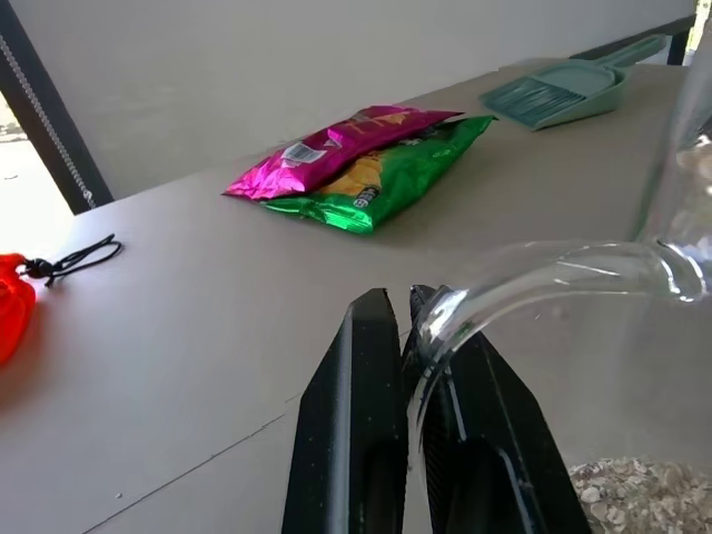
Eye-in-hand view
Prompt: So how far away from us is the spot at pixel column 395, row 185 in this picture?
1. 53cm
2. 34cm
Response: 2. 34cm

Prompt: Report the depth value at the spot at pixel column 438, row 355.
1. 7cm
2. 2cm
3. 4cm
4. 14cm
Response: 1. 7cm

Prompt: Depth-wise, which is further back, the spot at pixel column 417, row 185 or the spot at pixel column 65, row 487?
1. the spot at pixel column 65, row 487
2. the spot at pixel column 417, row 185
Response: 2. the spot at pixel column 417, row 185

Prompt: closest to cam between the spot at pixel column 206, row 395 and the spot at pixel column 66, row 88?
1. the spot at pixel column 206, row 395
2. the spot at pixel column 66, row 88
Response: 1. the spot at pixel column 206, row 395

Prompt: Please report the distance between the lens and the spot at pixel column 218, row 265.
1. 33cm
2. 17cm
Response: 1. 33cm

